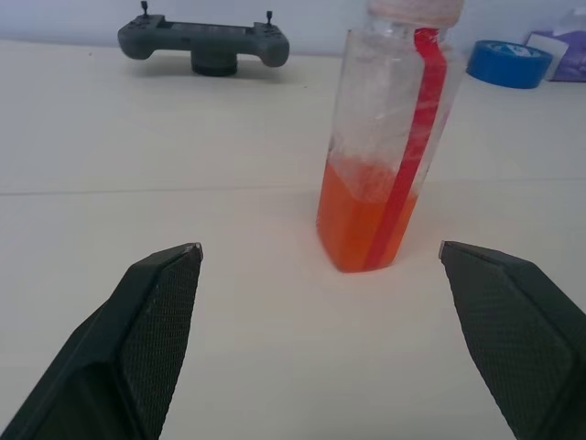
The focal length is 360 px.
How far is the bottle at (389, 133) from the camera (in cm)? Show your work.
True size ≈ 5.7 cm
Edge pixels: (333, 123), (437, 142)
Apparent size = √((437 − 333)² + (142 − 123)²) = 106 px
Depth = focal length × true size / apparent size = 360 × 5.7 / 106 = 19.4 cm
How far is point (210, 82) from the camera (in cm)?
47.5
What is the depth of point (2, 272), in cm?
21.1
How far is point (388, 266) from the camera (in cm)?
24.4
